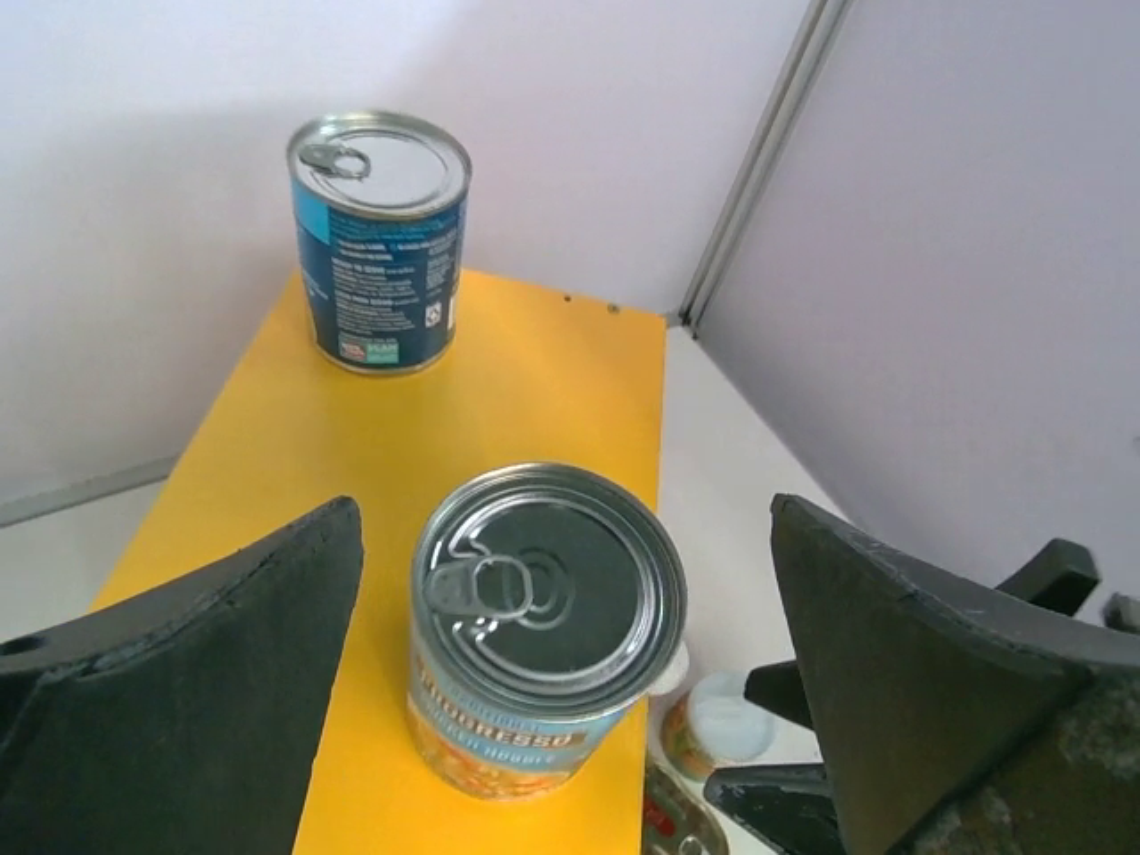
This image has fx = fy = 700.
Measured across, the can near <382, 179> comes to 77 millimetres.
Relative to the camera, the can near <382, 179> sits at a depth of 324 millimetres.
Lengthwise, the can near <382, 179> comes in at around 134 millimetres.
